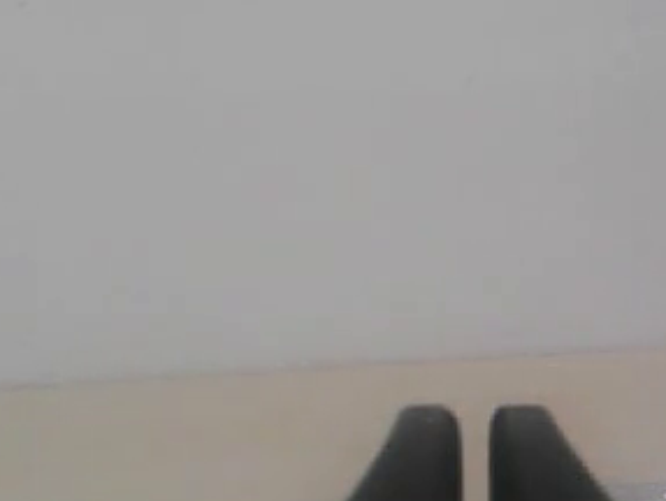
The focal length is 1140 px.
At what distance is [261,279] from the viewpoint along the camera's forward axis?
0.703 meters

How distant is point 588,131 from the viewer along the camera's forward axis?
656mm

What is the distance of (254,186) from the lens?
0.679 meters

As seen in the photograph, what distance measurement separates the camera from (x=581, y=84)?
64.3cm

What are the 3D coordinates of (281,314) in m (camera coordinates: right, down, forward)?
(-0.031, 0.039, 0.714)

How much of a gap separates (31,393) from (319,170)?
22.1 cm

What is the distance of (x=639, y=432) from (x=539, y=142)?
17.7 centimetres

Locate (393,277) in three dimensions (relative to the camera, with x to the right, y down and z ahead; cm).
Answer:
(3.7, 1.6, 69.9)

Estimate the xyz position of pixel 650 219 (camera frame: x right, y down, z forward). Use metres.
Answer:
(0.193, -0.019, 0.677)

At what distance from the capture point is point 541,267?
0.693 m

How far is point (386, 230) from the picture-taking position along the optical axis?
0.686 m

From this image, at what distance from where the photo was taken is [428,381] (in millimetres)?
686

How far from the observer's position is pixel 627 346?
713 mm

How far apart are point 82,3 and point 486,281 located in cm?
28.0

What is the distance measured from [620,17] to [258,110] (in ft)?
0.692

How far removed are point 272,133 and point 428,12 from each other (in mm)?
113

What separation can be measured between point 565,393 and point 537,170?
0.132m

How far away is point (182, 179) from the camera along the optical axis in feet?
2.225
